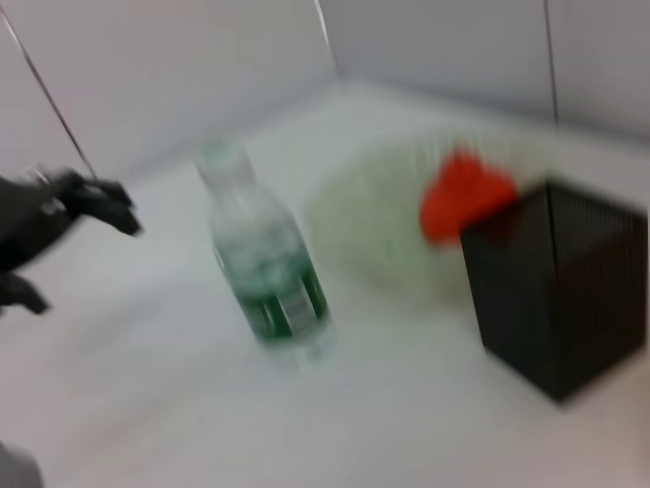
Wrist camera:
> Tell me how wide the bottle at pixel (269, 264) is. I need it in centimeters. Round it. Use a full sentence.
To fit around the bottle at pixel (269, 264), the fingers should spread 6 cm.
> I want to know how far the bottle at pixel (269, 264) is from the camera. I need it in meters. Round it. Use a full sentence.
From the lens, the bottle at pixel (269, 264) is about 0.39 m away.
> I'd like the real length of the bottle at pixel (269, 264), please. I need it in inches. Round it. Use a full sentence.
Tip to tip, the bottle at pixel (269, 264) measures about 5 in.
